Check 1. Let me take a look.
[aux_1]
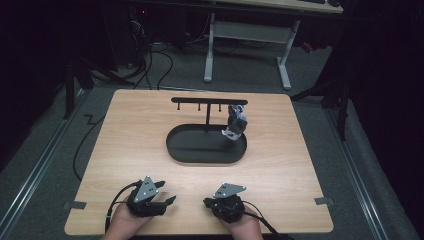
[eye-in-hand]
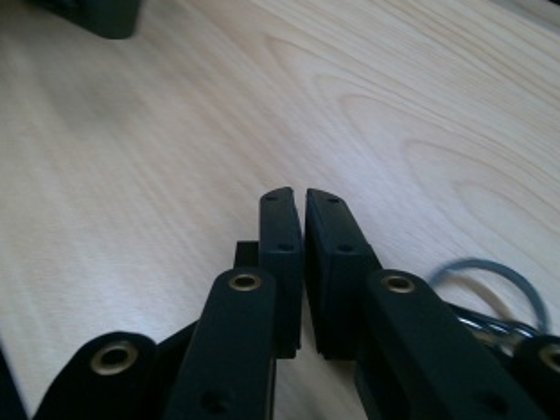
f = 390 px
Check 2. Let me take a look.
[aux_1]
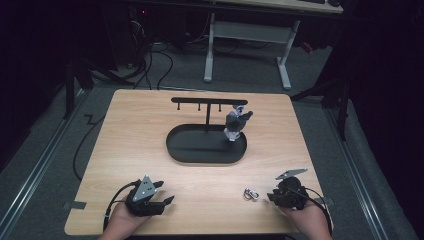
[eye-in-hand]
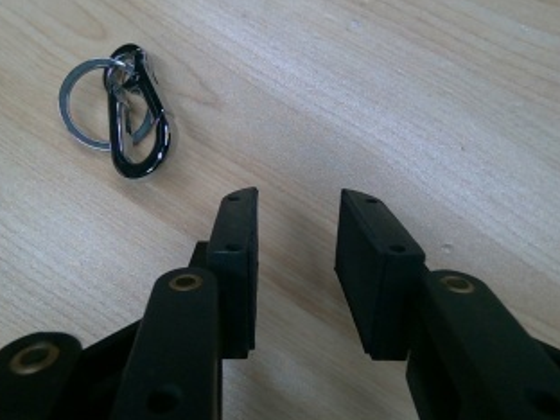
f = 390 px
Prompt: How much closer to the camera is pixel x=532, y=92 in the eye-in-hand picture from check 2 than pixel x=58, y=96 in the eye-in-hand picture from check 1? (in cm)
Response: 3.5 centimetres

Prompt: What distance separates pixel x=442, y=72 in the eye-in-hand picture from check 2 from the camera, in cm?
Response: 12.8 centimetres

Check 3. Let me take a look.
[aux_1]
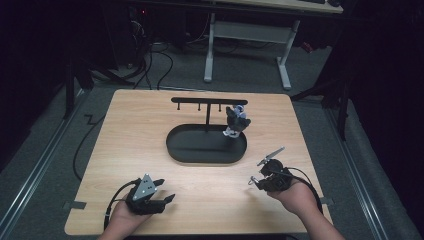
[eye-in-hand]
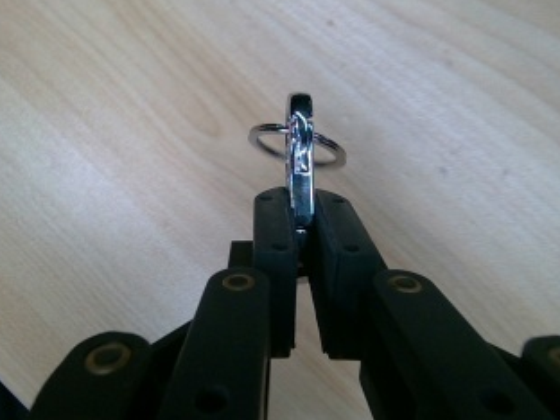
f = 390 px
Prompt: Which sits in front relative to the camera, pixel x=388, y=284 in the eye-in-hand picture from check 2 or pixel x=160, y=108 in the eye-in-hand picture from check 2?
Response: pixel x=388, y=284 in the eye-in-hand picture from check 2

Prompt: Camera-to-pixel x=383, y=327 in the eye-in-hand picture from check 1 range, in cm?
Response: 6.4 centimetres

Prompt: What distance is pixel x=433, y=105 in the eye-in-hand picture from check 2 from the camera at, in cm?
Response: 12.7 centimetres

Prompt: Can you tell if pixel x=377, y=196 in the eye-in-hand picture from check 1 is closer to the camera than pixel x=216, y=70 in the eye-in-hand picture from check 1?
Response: yes

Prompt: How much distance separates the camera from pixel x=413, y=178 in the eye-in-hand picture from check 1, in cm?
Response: 12.6 centimetres

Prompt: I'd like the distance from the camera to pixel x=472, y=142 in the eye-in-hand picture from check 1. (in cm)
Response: 13.0 centimetres

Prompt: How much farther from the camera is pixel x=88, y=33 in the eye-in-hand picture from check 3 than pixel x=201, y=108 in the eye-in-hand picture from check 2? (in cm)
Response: 2.7 centimetres

